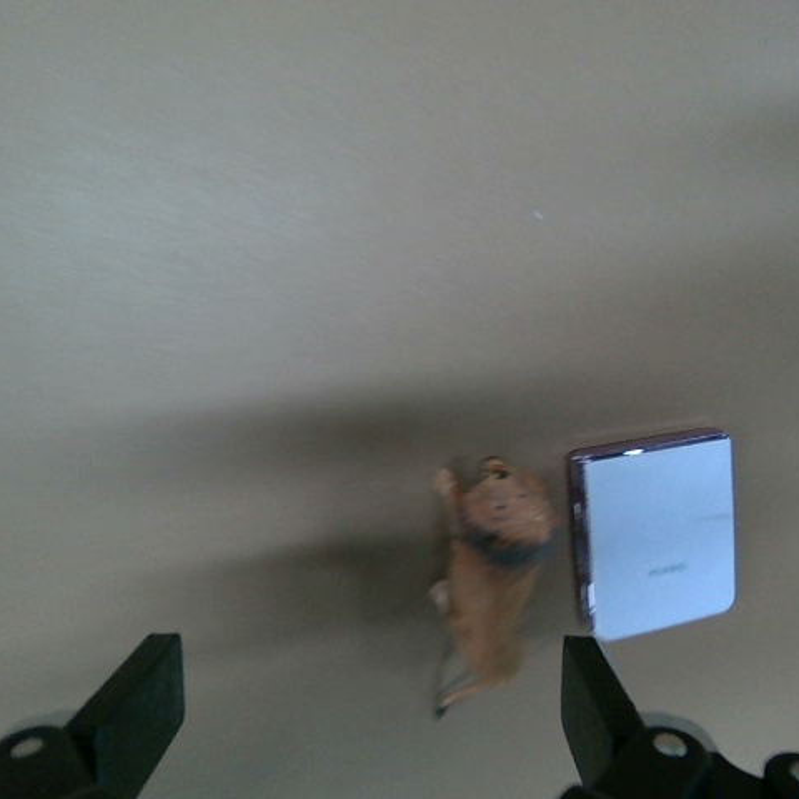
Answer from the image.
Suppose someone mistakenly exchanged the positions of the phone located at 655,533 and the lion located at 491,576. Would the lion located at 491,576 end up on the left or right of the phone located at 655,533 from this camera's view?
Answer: Right
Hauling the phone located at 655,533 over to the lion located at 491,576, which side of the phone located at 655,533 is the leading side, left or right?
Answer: Left
